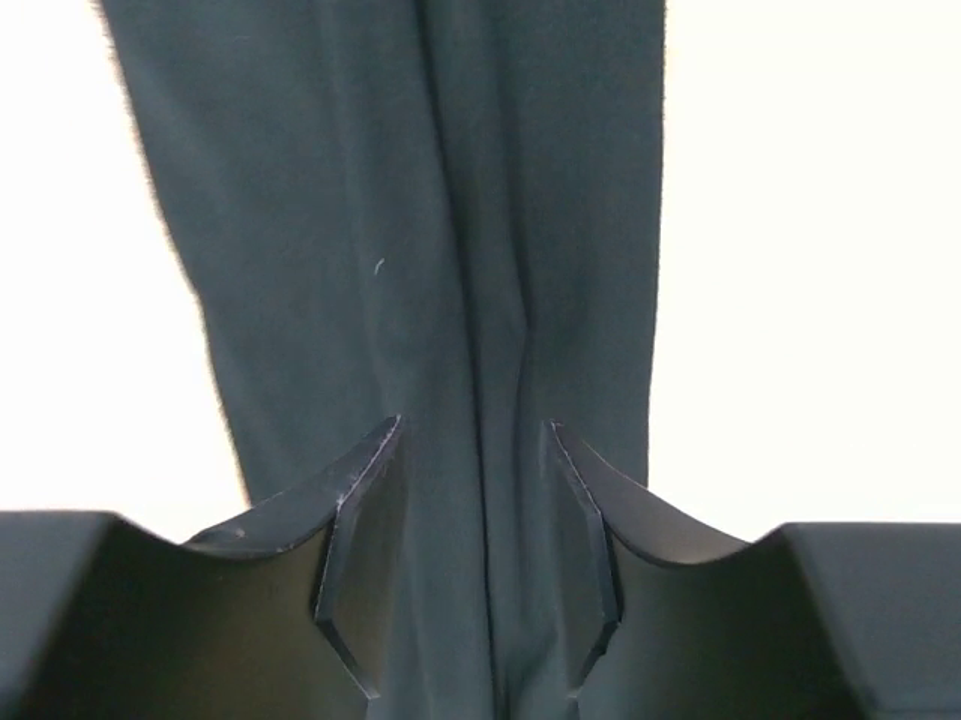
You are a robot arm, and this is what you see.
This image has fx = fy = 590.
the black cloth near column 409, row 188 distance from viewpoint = 17.0 cm.
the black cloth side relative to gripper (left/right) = Left.
